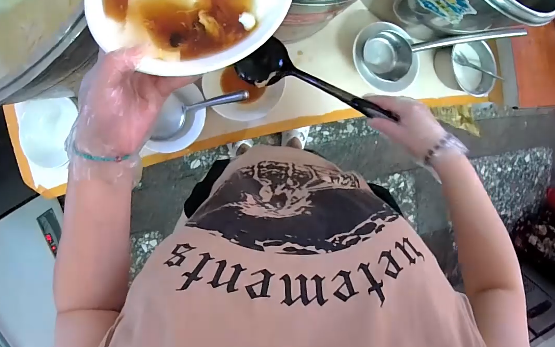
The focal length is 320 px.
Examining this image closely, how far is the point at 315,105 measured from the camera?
28.89 inches

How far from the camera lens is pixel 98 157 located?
24.3 cm

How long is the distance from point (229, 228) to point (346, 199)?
4.23 inches

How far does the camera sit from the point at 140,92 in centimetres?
26.0

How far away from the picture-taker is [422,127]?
15.46 inches

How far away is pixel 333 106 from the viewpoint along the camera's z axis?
74.7cm

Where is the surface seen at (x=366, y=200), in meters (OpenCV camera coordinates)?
(0.081, 0.023, 0.283)

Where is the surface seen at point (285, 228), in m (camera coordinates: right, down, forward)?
(0.006, 0.042, 0.245)

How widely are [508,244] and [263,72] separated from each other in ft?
1.487

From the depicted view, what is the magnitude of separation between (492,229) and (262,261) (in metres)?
0.311

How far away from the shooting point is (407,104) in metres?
0.413

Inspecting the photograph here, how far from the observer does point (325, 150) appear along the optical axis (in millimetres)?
1399

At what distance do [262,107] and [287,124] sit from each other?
0.078 meters

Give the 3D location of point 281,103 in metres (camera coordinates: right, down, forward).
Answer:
(0.011, -0.156, 0.701)

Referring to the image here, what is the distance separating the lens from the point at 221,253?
0.723ft

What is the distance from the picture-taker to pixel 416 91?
800mm

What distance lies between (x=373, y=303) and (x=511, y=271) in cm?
26.2
